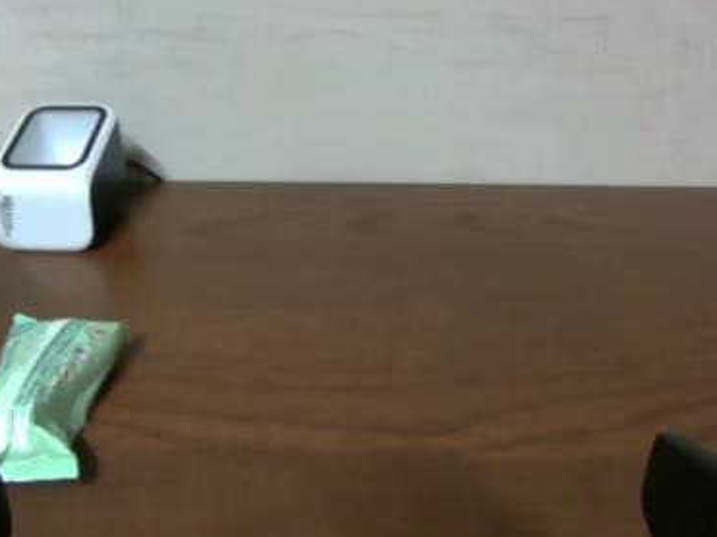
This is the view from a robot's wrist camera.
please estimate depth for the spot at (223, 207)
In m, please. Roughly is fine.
approximately 0.55 m
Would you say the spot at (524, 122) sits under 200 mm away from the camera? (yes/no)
no
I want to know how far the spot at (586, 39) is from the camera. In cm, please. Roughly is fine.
approximately 53 cm
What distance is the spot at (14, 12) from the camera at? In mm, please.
approximately 520 mm
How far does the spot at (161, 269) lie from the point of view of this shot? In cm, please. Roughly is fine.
approximately 45 cm
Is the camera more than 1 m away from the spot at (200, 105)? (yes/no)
no
